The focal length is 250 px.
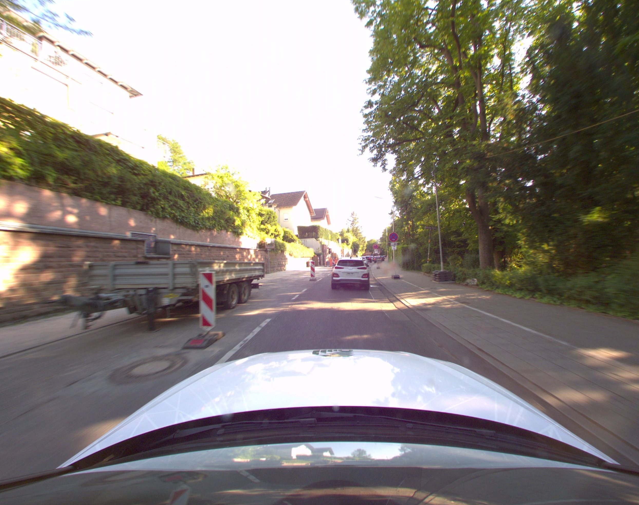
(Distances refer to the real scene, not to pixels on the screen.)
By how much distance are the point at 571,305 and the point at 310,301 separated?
7018mm

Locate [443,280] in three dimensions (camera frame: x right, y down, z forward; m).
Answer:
(6.07, 1.36, 11.98)

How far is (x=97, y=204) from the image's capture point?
363 inches

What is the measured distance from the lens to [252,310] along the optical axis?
744 centimetres

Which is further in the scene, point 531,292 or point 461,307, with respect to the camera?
point 531,292

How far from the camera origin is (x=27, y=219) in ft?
23.7

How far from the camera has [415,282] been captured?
1299 centimetres

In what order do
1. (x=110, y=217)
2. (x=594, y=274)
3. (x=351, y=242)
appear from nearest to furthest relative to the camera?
1. (x=594, y=274)
2. (x=110, y=217)
3. (x=351, y=242)

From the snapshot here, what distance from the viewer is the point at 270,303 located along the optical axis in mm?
8497

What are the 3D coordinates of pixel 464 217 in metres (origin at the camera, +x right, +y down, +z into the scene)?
(8.20, -1.91, 13.74)

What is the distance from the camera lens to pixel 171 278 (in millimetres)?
5592

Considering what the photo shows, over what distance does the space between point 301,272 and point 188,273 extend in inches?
777

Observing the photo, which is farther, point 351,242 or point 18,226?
point 351,242

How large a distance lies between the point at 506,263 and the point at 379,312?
45.5ft

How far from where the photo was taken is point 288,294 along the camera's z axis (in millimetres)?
10277

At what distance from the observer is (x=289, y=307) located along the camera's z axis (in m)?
7.56

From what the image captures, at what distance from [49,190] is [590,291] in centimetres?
1460

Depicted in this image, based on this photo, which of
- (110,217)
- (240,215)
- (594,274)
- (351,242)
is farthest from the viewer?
(351,242)

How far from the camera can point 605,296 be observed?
5308mm

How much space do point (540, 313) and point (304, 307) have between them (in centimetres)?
583

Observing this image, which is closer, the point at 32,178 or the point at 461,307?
the point at 461,307

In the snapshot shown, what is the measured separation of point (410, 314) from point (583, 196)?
5.23 metres

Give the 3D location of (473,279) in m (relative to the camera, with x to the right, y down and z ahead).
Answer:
(6.70, 1.14, 10.54)
